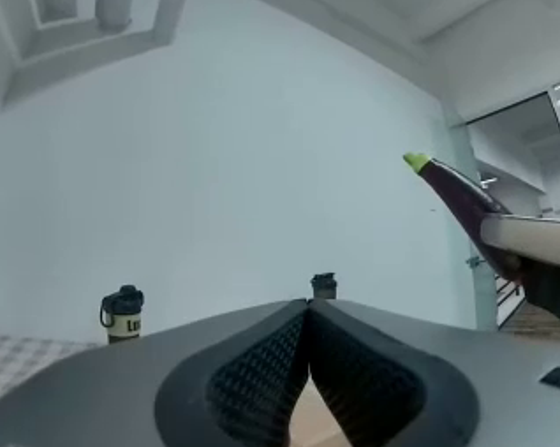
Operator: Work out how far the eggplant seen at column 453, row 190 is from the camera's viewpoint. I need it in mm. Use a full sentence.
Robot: The z-distance from the camera to the eggplant seen at column 453, row 190 is 200 mm.
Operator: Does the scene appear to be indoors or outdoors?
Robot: Indoors
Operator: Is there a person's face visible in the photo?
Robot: No, there isn't.
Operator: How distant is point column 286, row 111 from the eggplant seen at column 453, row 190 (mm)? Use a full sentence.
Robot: Measured point to point, the eggplant seen at column 453, row 190 and point column 286, row 111 are 1120 mm apart.
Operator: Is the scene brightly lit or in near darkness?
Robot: Brightly lit
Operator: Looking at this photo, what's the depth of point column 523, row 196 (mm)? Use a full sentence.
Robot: The distance between the lens and point column 523, row 196 is 2750 mm.
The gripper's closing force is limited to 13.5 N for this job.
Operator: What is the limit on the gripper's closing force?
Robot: The closing force is limited to 13.5 N.
